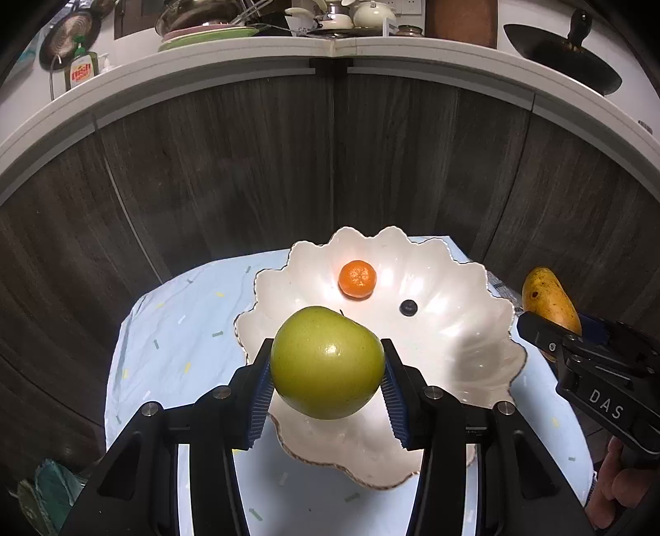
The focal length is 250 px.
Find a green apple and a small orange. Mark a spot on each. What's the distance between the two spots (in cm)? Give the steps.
Green apple: pixel (326, 360), depth ≈ 7.9 cm
Small orange: pixel (356, 280), depth ≈ 29.5 cm
Offset across the image ≈ 4.3 cm
Depth offset = 29.5 - 7.9 = 21.6 cm
Total distance = √(offset across the image² + depth offset²) = √(4.3² + 21.6²) = 22.0 cm
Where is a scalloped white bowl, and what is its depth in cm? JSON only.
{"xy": [457, 339], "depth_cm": 26.6}
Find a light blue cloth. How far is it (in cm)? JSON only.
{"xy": [177, 349], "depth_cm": 26.8}
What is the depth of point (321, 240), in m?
0.69
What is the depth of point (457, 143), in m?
0.33
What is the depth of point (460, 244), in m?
0.43
